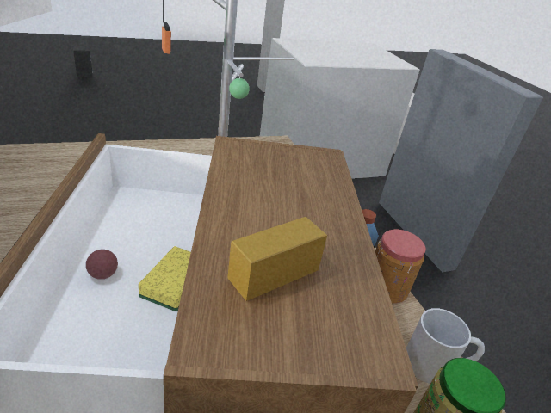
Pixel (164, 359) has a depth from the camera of 523 mm.
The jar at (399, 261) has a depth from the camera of 777 mm.
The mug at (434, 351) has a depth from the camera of 662 mm.
